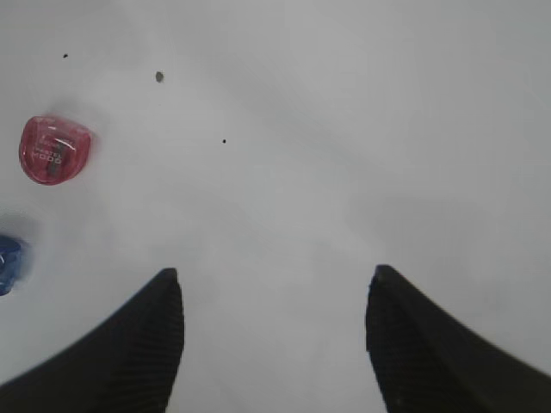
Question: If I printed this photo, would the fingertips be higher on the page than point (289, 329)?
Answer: yes

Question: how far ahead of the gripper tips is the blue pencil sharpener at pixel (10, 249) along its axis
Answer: approximately 14.1cm

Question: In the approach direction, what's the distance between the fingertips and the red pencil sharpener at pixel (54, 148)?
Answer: approximately 15.3cm

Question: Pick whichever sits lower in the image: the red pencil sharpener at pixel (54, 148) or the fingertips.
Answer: the fingertips

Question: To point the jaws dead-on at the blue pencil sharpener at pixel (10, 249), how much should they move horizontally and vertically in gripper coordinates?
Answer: left 16.8cm, then down 7.6cm

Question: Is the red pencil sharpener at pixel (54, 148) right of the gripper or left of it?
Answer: left

